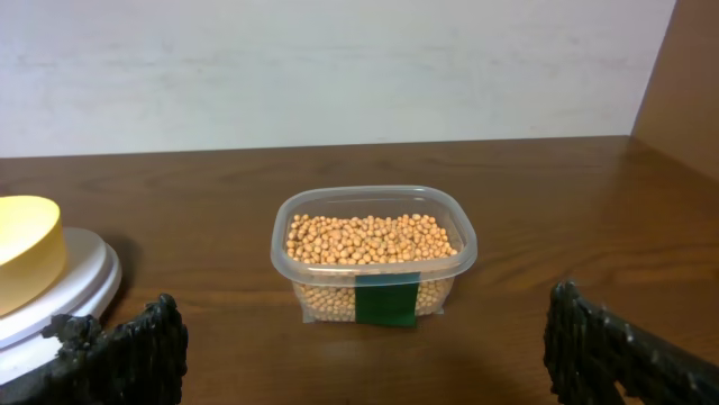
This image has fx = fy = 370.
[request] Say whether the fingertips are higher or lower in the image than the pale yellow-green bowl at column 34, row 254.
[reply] Lower
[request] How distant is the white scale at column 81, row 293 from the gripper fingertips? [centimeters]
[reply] Approximately 29.0 centimeters
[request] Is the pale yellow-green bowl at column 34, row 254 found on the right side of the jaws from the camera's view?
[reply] No
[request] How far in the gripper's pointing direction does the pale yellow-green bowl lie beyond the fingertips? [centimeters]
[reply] Approximately 14.7 centimeters
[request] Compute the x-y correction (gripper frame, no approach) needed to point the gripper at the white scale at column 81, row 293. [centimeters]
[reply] Left by 21.7 centimeters, down by 11.3 centimeters
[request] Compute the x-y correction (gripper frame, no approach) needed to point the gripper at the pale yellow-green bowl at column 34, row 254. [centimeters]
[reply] Left by 23.3 centimeters, down by 7.2 centimeters
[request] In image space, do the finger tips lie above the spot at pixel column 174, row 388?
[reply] Yes
